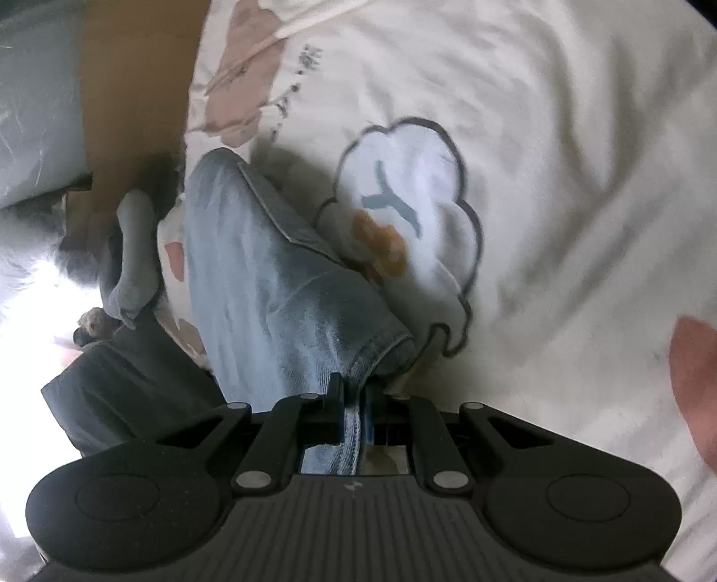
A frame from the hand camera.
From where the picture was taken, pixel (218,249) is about 0.221 m away.
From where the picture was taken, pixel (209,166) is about 0.238 m away.
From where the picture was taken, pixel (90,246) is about 0.635 m away.
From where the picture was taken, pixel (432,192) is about 0.153 m away.
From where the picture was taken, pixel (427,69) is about 0.131 m away.
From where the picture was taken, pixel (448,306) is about 0.174 m away.
